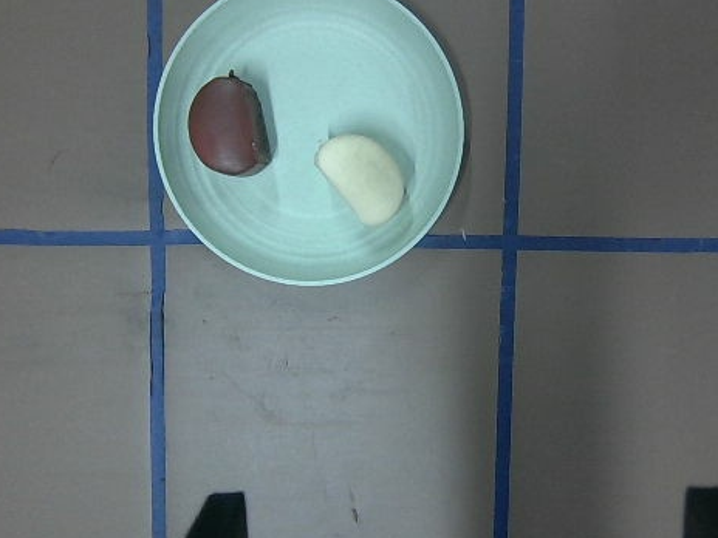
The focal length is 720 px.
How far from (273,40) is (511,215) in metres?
0.199

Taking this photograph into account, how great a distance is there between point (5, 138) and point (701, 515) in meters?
0.499

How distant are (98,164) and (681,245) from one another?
0.403 metres

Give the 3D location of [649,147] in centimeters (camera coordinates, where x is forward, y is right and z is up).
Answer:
(47.1, 19.6, 8.2)

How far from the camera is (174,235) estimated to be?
50.2 cm

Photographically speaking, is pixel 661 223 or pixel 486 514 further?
pixel 486 514

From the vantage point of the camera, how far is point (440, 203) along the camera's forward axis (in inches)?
18.07

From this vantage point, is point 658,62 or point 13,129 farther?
point 13,129

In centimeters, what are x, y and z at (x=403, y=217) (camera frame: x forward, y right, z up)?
(48.0, 3.0, 3.5)

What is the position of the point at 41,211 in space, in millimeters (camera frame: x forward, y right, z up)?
(507, -218, 40)

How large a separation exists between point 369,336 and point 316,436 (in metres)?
0.081

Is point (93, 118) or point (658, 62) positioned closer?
point (658, 62)

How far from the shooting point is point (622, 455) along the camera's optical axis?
0.496 metres

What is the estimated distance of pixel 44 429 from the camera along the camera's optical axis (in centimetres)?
52.5

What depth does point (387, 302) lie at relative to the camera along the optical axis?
49.7cm

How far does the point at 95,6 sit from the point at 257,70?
11.8 centimetres

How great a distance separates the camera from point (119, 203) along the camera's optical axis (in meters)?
0.503

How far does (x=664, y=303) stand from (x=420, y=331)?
170 mm

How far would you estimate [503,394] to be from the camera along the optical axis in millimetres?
497

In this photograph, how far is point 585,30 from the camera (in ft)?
1.527

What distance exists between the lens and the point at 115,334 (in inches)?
20.23
